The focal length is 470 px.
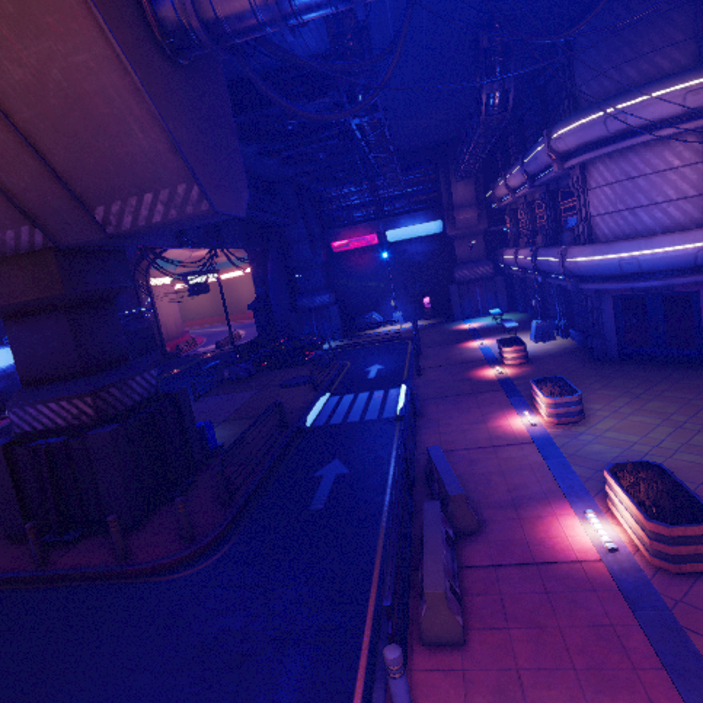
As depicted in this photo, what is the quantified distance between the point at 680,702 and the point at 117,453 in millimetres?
11562

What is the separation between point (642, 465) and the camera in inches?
367

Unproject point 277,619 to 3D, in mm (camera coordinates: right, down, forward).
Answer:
(-1314, 4663, 8311)

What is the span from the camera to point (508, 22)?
937cm

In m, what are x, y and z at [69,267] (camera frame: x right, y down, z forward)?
(-7.34, -2.21, 11.77)

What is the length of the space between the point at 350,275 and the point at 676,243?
90.1ft

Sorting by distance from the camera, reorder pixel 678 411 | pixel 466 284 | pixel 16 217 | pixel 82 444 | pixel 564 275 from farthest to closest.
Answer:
pixel 466 284
pixel 564 275
pixel 678 411
pixel 82 444
pixel 16 217

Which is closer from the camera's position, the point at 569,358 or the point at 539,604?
the point at 539,604

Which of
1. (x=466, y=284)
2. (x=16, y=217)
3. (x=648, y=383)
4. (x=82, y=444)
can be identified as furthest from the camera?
(x=466, y=284)

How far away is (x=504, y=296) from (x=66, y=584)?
3156 centimetres

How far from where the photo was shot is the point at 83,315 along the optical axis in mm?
12724

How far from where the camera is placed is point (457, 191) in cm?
3324

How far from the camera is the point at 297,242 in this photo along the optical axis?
119 feet

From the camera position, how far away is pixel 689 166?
14.9 m

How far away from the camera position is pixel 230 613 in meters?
8.66

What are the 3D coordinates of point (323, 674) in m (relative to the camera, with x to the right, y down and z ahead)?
(-0.42, 4.74, 7.05)

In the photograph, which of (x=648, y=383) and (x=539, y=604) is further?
(x=648, y=383)

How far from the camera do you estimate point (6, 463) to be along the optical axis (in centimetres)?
1220

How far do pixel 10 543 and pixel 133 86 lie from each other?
12.1 metres

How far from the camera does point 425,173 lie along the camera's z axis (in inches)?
1361

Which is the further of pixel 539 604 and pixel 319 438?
pixel 319 438

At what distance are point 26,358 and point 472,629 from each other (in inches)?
496

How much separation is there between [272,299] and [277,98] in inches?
1099
